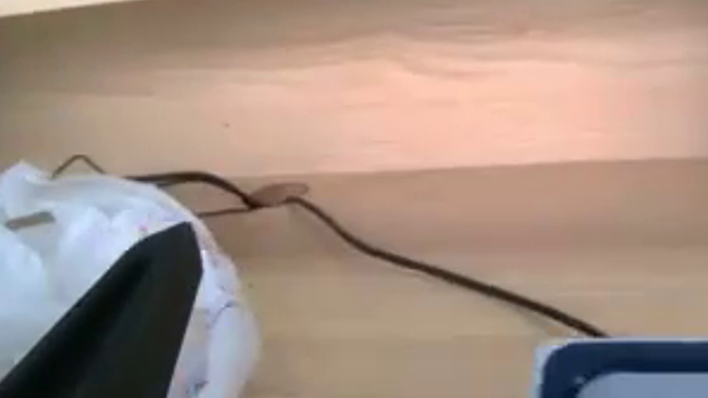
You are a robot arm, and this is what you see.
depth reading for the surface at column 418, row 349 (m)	0.369
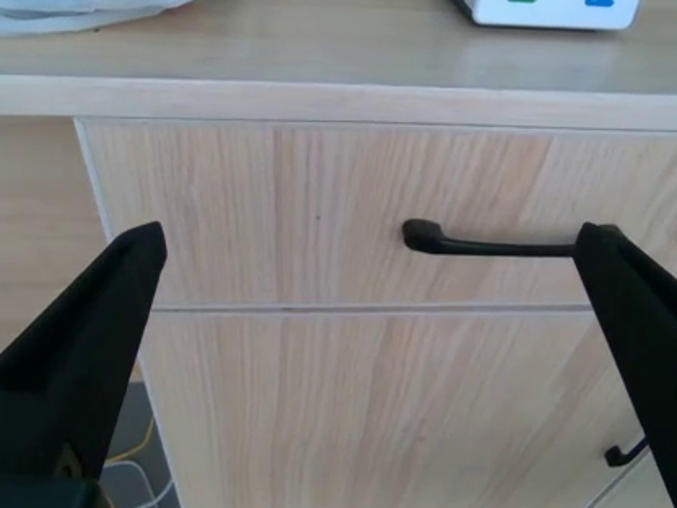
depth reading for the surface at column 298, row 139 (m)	0.248
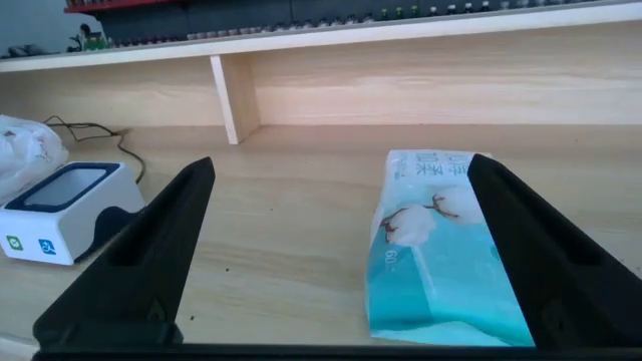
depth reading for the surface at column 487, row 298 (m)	0.187
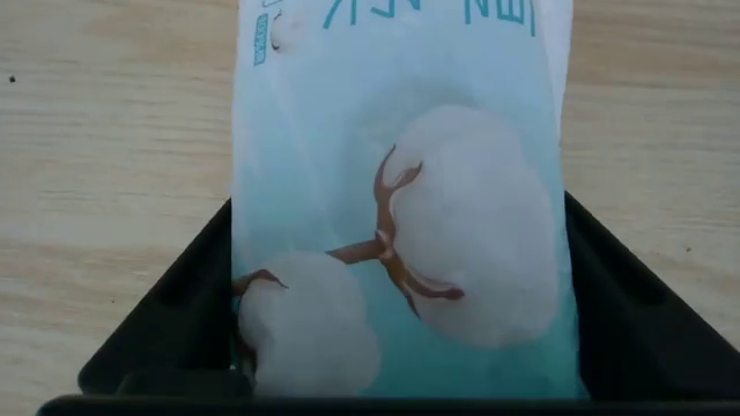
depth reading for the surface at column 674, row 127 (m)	0.154
